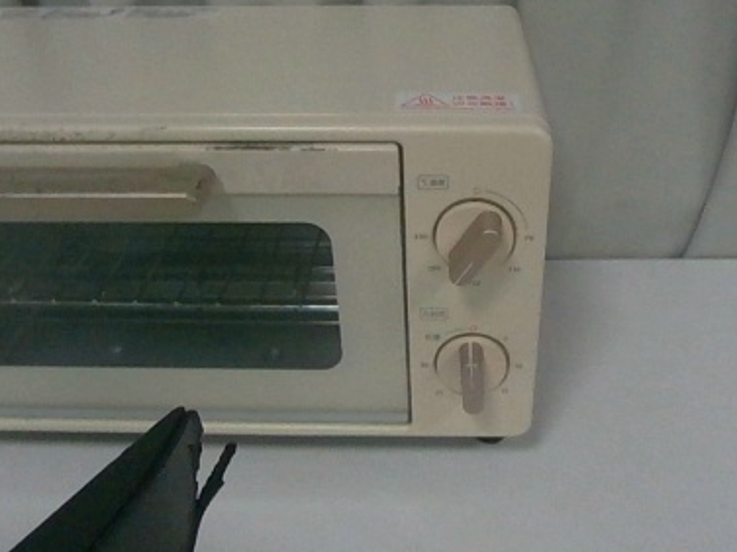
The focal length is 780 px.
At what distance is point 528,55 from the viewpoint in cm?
39.4

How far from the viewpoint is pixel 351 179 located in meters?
0.331

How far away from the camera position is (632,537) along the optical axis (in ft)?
1.292

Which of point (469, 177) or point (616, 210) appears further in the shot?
point (616, 210)

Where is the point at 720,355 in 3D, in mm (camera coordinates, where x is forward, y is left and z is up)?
(508, -235, -53)

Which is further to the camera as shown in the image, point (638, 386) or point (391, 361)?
point (638, 386)

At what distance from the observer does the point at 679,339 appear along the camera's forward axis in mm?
524

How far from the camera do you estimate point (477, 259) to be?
339 millimetres

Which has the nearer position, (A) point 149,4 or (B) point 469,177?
(B) point 469,177

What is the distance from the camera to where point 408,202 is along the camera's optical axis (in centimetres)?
33.6

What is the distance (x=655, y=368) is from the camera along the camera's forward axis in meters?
0.500

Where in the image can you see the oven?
(189,83)

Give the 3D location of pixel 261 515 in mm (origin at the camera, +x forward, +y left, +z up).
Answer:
(420, 55, -126)

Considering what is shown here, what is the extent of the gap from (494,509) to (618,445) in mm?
88

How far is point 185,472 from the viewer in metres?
0.097

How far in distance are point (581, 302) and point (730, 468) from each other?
0.169 metres

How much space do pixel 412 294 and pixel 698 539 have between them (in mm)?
195

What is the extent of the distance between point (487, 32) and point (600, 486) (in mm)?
260
